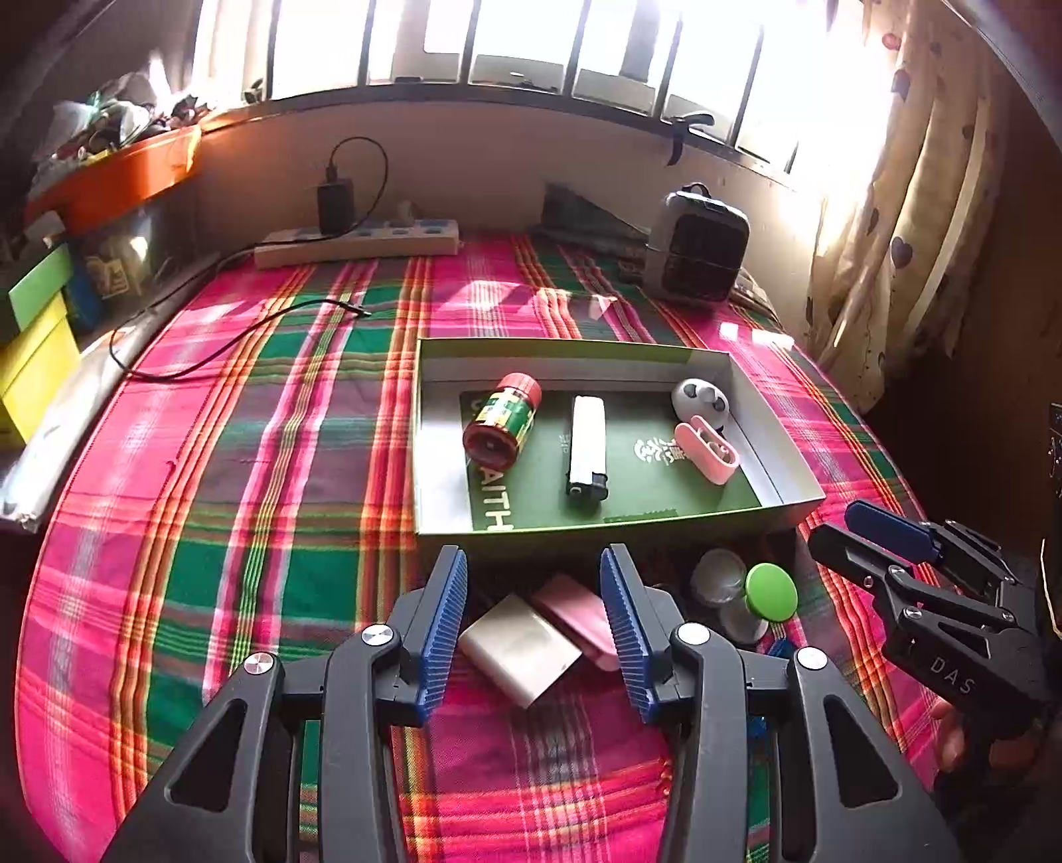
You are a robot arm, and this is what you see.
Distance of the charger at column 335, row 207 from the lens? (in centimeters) Roughly 38.0 cm.
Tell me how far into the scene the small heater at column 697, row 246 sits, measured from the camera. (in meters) It's 0.386 m away.
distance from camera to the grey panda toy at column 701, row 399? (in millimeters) I'd say 275 mm.
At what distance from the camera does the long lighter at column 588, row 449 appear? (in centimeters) Depth: 23.7 cm.
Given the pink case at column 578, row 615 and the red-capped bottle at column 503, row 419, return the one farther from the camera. The more distant is the red-capped bottle.
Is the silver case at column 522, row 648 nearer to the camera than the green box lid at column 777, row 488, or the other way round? The silver case sits closer.
